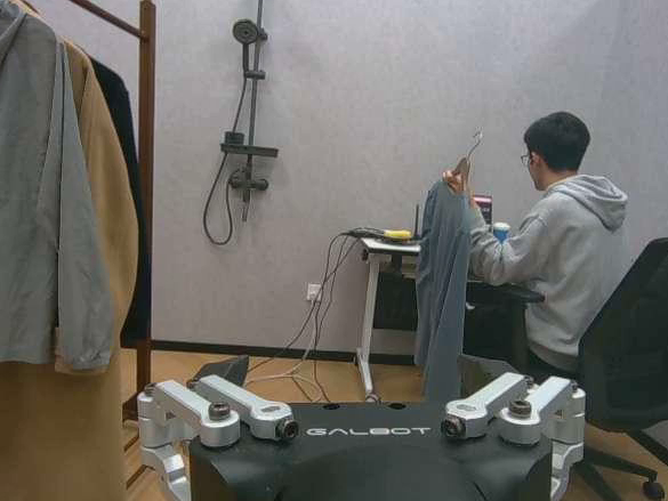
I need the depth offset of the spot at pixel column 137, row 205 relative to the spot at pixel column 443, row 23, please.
-1.25 m.

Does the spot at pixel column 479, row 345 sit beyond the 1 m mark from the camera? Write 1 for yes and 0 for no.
1

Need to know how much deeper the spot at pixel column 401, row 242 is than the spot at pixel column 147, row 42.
0.63 m.

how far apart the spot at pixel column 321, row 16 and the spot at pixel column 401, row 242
1.19 m.

